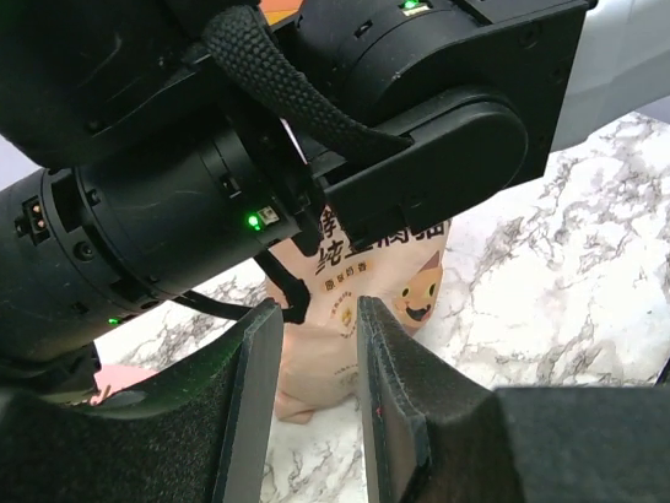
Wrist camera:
Comparing how far the surface at x=601, y=493 and the surface at x=646, y=258 are from the camera, the farther is the surface at x=646, y=258.
The distance of the surface at x=38, y=188 from the surface at x=646, y=258 is about 24in.
Of the pair the surface at x=430, y=31 and the surface at x=53, y=53, the one farther out is the surface at x=430, y=31.
